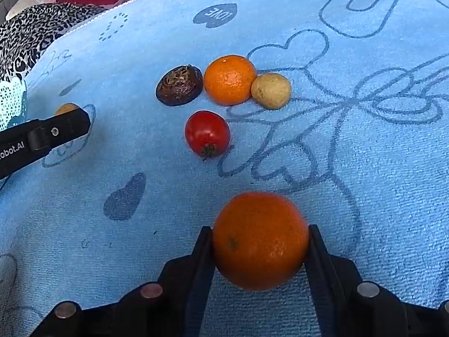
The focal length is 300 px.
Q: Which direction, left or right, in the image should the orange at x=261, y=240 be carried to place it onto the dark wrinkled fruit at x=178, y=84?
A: left
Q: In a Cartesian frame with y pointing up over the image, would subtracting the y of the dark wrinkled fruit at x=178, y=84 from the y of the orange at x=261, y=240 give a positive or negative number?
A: negative
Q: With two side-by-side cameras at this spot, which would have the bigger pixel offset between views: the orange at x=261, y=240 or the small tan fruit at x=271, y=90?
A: the orange
